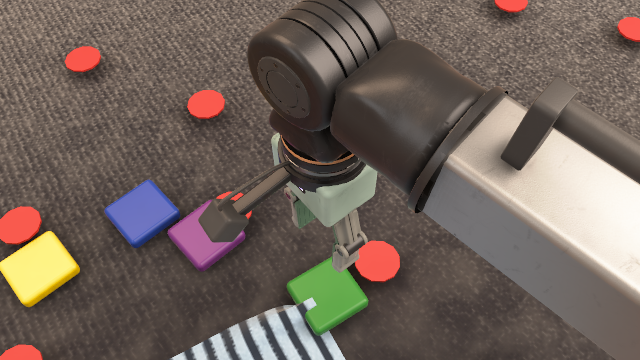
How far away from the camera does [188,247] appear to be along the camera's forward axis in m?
0.664

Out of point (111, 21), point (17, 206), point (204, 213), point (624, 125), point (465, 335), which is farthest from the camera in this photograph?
point (111, 21)

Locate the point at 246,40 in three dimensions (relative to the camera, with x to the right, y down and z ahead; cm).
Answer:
(-11.6, -21.9, 88.5)

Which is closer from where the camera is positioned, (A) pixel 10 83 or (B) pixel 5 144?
(B) pixel 5 144

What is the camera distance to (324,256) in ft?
2.209

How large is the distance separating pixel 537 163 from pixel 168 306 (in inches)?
19.03

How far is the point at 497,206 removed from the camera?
27.3cm

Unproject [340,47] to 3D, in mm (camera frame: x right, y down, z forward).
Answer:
(11, -74, 313)

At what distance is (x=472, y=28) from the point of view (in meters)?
0.890

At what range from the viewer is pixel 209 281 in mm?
658

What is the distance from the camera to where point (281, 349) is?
2.007 ft

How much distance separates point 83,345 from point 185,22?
1.731 feet

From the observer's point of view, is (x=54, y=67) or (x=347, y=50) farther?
(x=54, y=67)

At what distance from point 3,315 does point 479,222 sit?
1.897ft

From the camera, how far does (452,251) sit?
674 millimetres

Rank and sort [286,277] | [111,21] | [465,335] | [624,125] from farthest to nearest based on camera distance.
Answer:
[111,21] → [624,125] → [286,277] → [465,335]

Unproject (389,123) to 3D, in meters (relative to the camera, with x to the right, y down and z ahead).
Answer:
(0.036, -0.030, 0.295)

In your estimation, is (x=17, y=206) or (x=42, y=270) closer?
(x=42, y=270)

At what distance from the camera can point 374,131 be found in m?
0.301

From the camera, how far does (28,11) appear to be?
36.82 inches

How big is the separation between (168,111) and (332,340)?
40.5cm

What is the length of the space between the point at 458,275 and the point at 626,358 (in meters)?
0.376

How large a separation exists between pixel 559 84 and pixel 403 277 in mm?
439
